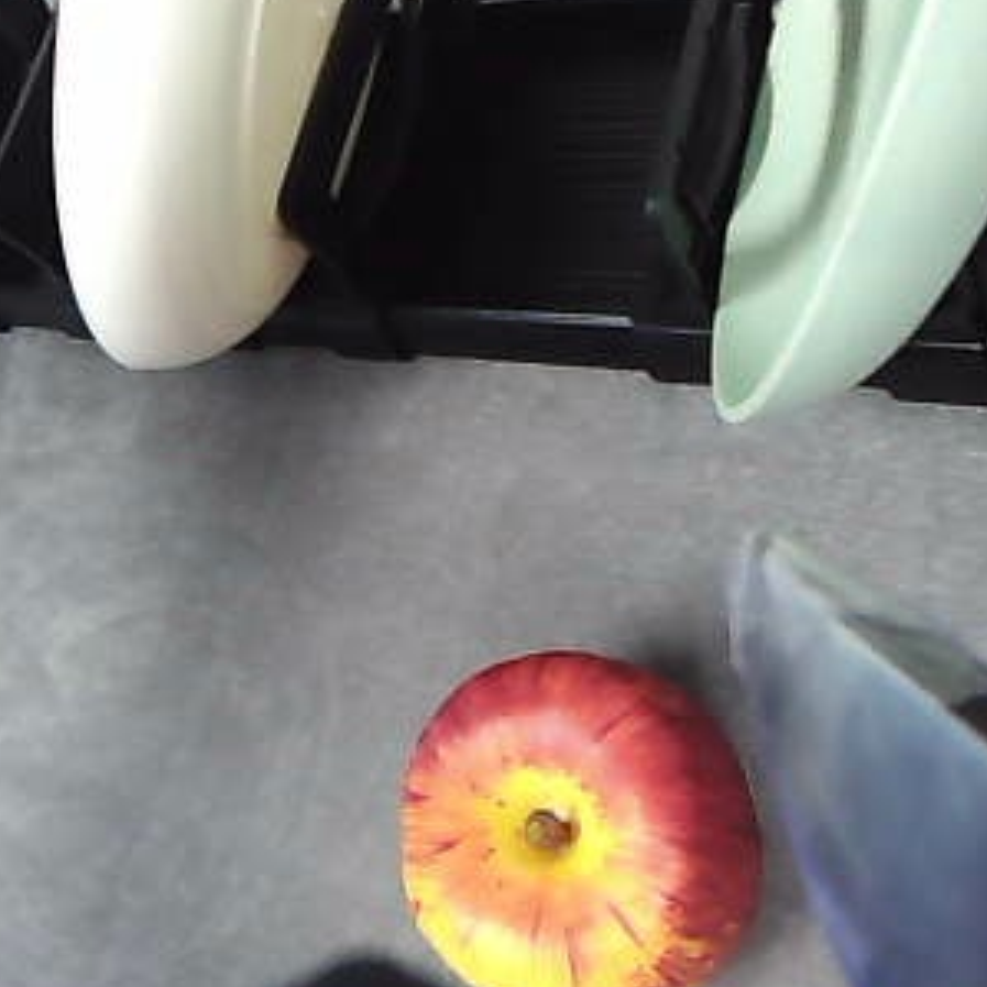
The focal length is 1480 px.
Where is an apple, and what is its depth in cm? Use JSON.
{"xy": [585, 856], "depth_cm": 28.2}
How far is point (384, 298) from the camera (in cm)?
41.5
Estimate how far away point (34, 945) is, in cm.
40.6
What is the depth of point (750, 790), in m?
0.33
